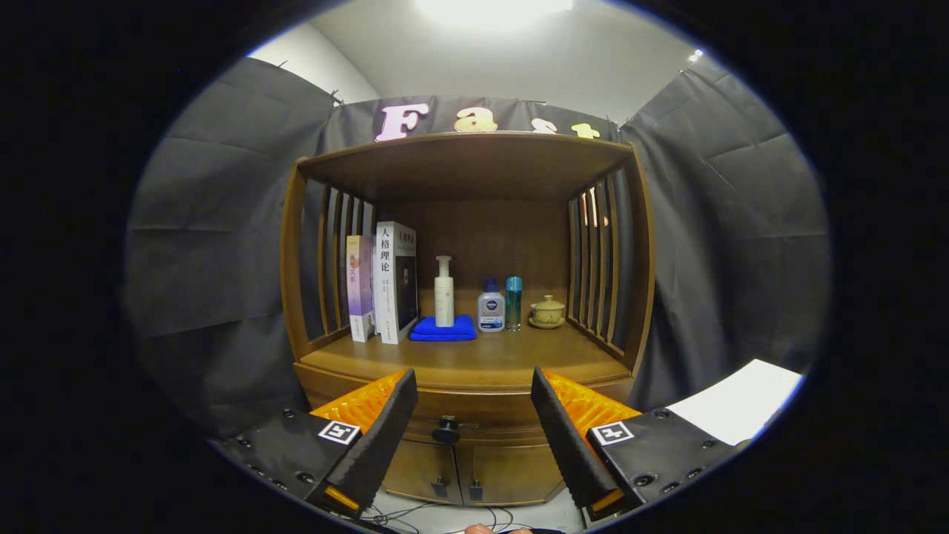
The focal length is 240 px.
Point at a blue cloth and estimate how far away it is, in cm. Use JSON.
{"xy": [460, 332], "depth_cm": 48.4}
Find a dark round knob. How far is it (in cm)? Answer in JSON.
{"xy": [442, 434], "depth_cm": 25.4}
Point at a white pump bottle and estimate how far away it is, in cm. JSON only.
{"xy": [442, 280], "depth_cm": 53.3}
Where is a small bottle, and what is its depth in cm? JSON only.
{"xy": [512, 286], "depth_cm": 53.4}
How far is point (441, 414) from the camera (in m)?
0.29
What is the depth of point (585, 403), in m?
0.09
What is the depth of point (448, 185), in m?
0.49
